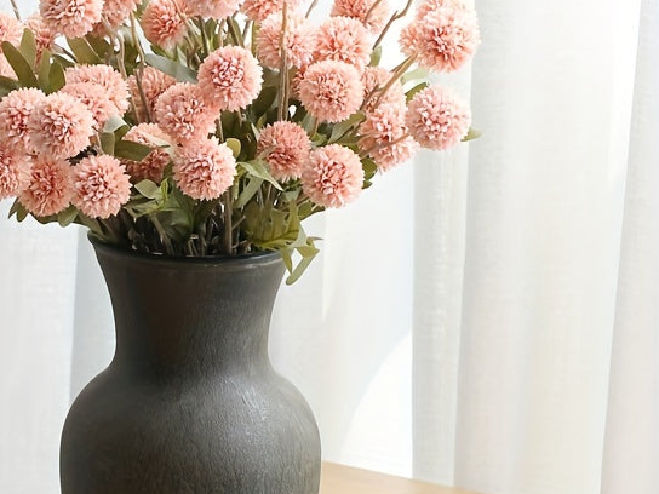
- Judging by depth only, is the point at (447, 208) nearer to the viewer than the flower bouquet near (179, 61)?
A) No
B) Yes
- A
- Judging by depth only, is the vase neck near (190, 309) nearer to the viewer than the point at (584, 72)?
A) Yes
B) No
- A
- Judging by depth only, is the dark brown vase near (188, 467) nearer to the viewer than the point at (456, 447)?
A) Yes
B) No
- A
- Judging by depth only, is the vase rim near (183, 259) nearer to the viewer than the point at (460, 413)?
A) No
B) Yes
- B
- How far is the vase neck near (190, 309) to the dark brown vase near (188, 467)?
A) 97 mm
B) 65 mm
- A
